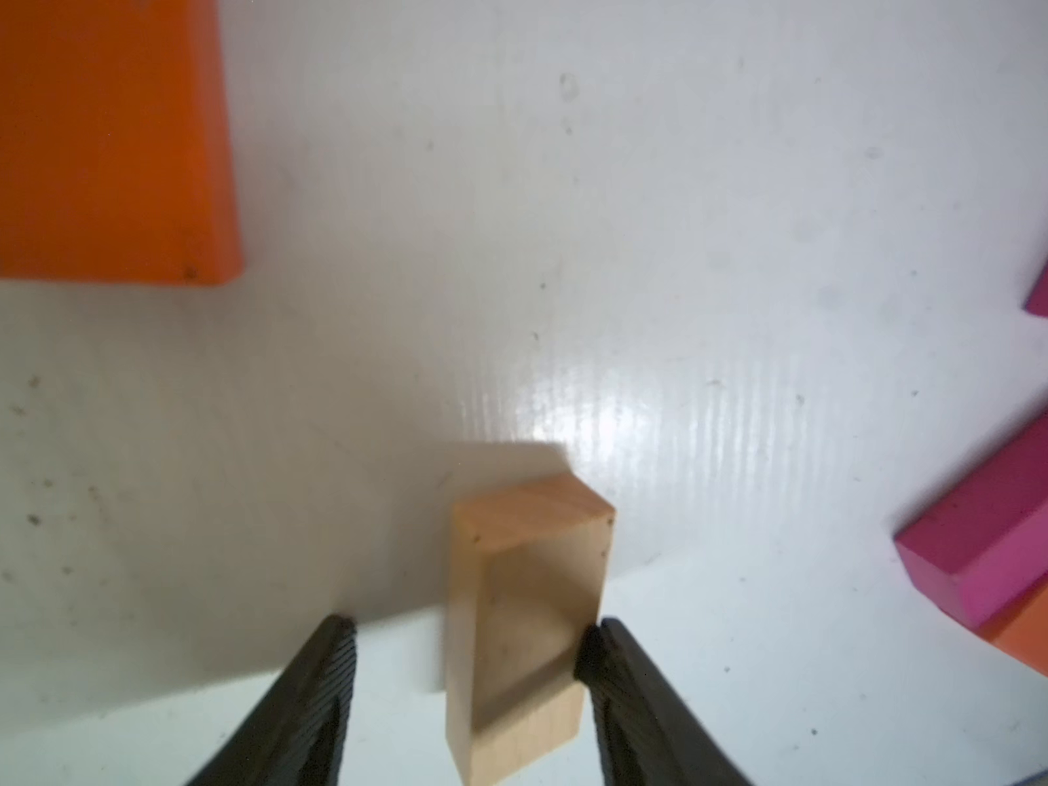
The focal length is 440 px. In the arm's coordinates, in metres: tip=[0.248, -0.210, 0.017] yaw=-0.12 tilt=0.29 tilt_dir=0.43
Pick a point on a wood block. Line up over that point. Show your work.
Wood block: pixel (527, 612)
Spot straight below the gripper: (473, 638)
Offset right in the picture: about 0.008 m
Offset up in the picture: about 0.015 m
Picture right, in the arm's axes = (cos(yaw), sin(yaw)) = (cos(-0.12), sin(-0.12)) = (0.993, -0.120)
Picture up, in the arm's axes = (-sin(yaw), cos(yaw)) = (0.120, 0.993)
Move = offset right * picture right + offset up * picture up = 0.008 * (0.993, -0.120) + 0.015 * (0.120, 0.993) = (0.010, 0.014) m
Target = tip + move = (0.248, -0.210) + (0.010, 0.014) = (0.258, -0.196) m
Length of the move = sqrt(0.010^2 + 0.014^2) = 0.017 m
Lined up before moving (within 0.02 m)? 0.017 < 0.02, so yes
